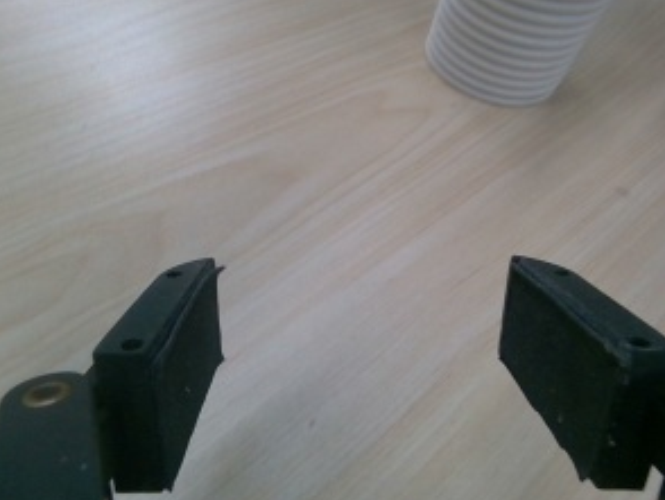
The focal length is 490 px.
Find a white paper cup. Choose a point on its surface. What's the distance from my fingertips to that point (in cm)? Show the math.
Where the fingertips would meet: at (356, 293), depth ≈ 11.4 cm
White paper cup: at (510, 32), depth ≈ 21.5 cm
Forward = object depth - fingertip depth = 21.5 - 11.4 = 10.1 cm
Right of the fingertips ≈ 7.7 cm
Down from the fingertips ≈ -10.8 cm
Straight-line distance = √(forward² + right² + down²) = √(10.1² + 7.7² + (-10.8)²) = 16.7 cm
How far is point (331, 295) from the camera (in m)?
0.172
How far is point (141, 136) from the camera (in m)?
0.203
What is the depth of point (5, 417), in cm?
6.5
